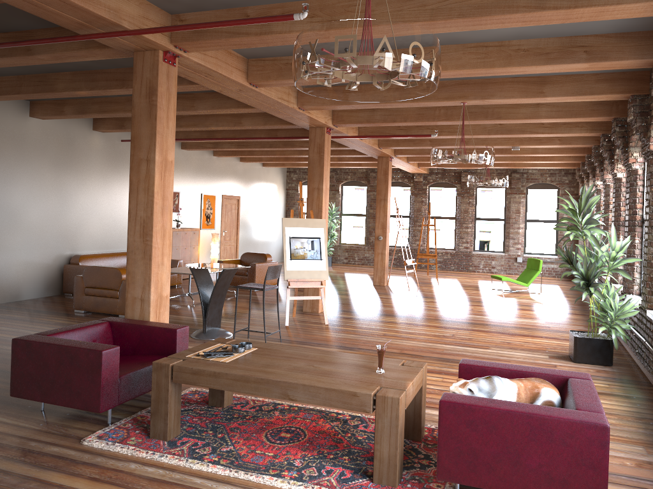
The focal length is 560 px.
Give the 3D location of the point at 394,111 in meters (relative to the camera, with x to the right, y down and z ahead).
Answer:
(1.07, -1.70, 8.92)

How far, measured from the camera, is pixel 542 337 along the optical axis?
316 inches

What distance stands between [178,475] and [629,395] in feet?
14.0

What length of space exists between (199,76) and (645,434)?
5.34 m

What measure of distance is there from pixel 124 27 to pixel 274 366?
2.97 m

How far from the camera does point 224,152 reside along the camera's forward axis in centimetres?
1499

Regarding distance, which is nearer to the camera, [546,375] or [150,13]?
[546,375]

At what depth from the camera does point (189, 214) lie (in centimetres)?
1415

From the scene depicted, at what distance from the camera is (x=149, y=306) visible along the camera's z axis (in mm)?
5187

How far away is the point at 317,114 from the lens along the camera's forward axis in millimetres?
8659

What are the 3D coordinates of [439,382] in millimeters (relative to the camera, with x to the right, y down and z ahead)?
(1116, 1624, 5568)

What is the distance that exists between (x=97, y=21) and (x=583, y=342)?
19.7 ft

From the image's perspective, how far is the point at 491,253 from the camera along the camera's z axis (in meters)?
17.3

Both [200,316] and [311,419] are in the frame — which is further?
[200,316]

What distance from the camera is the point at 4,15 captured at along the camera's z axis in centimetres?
532

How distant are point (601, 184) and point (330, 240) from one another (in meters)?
8.85

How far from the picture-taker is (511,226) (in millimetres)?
17093

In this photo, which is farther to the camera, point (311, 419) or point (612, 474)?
point (311, 419)

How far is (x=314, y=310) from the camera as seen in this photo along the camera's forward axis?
30.7ft

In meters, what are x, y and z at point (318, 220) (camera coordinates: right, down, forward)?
(-0.12, 0.03, 8.72)

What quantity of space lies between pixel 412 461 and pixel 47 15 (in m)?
4.23

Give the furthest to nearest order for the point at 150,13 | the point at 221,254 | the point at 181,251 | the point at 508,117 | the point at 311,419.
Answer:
the point at 221,254, the point at 181,251, the point at 508,117, the point at 150,13, the point at 311,419

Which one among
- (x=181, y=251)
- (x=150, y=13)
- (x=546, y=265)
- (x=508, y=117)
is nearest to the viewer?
(x=150, y=13)
